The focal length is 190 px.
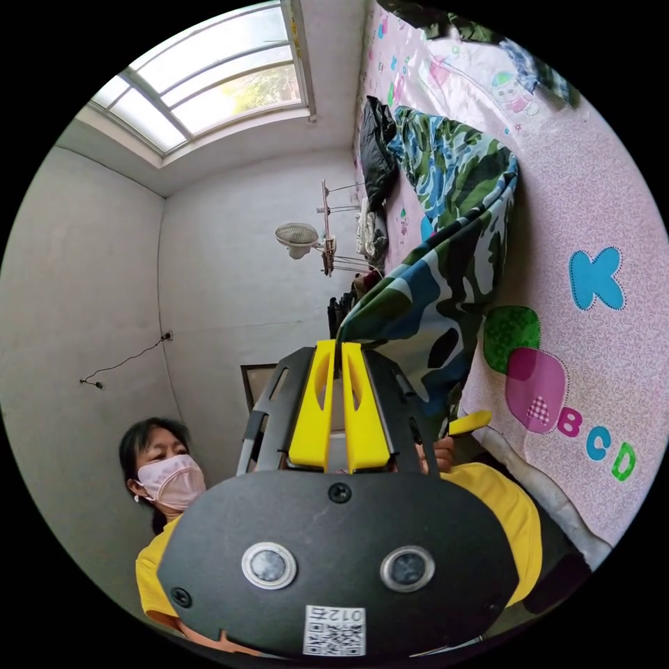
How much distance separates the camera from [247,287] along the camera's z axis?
208.9cm

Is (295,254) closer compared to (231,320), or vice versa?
(295,254)

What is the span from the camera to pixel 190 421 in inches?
94.27

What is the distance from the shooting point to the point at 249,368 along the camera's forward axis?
227.7 cm

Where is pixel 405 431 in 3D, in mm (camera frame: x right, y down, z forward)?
(26, 33, 66)

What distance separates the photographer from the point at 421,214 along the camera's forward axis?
58.9cm

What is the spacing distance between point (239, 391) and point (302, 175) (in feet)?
9.393

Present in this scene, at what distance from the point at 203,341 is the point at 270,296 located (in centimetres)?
110.1

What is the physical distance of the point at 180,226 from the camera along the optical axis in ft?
6.290

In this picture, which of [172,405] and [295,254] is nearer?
[295,254]

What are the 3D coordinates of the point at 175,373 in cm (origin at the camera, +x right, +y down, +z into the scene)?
(-234.2, 45.3, 225.0)

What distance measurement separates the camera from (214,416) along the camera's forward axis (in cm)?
237.4

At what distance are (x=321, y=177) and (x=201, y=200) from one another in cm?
167.3

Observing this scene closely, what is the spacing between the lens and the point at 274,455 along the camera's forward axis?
0.189 ft

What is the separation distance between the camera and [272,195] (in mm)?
1912

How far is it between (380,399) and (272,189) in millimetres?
2742

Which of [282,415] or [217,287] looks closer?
[282,415]

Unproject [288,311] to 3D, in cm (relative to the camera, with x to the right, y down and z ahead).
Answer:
(-54.0, -34.6, 213.8)

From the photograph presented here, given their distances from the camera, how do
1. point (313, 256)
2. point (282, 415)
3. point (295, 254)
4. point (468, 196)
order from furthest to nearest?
point (313, 256), point (295, 254), point (468, 196), point (282, 415)

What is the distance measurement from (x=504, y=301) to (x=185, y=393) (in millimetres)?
3346

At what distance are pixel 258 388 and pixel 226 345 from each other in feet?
2.204

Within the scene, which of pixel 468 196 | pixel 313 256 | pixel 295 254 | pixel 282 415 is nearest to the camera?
pixel 282 415

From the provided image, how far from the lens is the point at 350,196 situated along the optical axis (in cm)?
196.3
